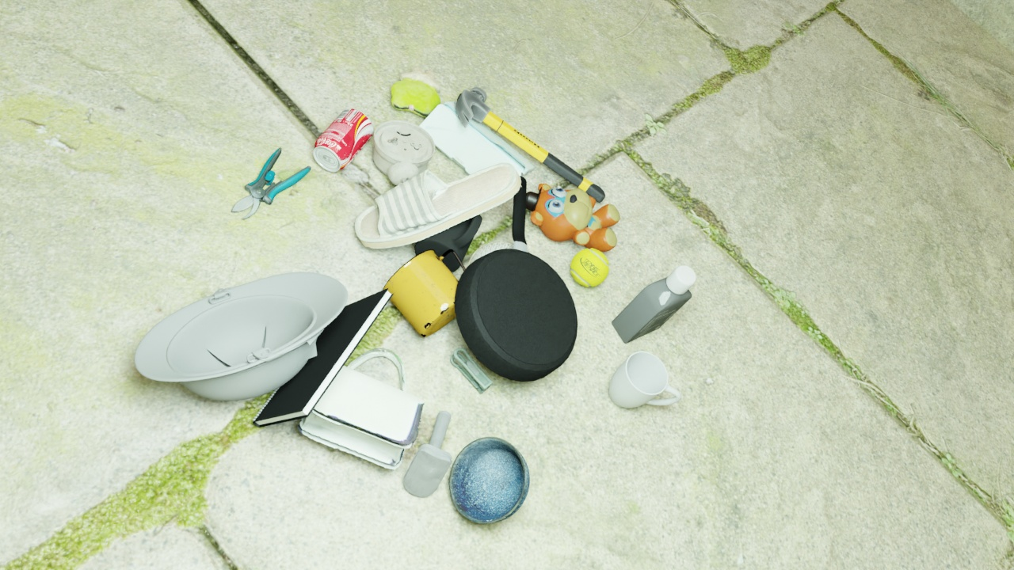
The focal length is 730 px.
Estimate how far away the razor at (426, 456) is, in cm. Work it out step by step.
Opposite edges: (449, 413), (406, 491)
Real size parallel to the image plane ≈ 12.3 cm
Size in the image = √((449 − 406)² + (491 − 413)²) = 89 px
Distance = focal length × real size / size in the image = 730 × 12.3 / 89 = 100.9 cm
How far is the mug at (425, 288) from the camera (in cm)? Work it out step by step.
Opposite edges: (404, 264), (449, 322)
Real size parallel to the image plane ≈ 11.0 cm
Size in the image = √((449 − 404)² + (322 − 264)²) = 73 px
Distance = focal length × real size / size in the image = 730 × 11.0 / 73 = 110.0 cm
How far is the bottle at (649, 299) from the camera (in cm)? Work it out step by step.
Opposite edges: (620, 337), (692, 268)
Real size parallel to the image plane ≈ 16.0 cm
Size in the image = √((692 − 620)² + (337 − 268)²) = 100 px
Distance = focal length × real size / size in the image = 730 × 16.0 / 100 = 116.8 cm
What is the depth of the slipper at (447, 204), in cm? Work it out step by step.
Opposite edges: (357, 236), (511, 166)
Real size parallel to the image plane ≈ 26.5 cm
Size in the image = √((511 − 357)² + (236 − 166)²) = 169 px
Distance = focal length × real size / size in the image = 730 × 26.5 / 169 = 114.5 cm
